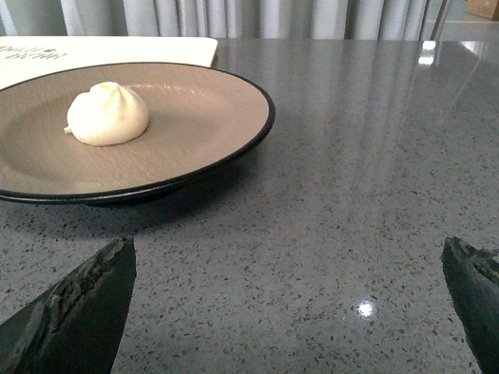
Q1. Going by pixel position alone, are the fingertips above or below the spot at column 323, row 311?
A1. In the camera image, the fingertips are above the spot at column 323, row 311.

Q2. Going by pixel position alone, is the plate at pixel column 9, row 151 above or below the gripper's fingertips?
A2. The plate at pixel column 9, row 151 appears above the gripper's fingertips in the photo.

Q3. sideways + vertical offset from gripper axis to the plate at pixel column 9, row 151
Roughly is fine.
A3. The gripper should go 173mm to the left and 52mm down.

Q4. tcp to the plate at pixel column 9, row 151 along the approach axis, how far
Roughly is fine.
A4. I'd say 149mm.

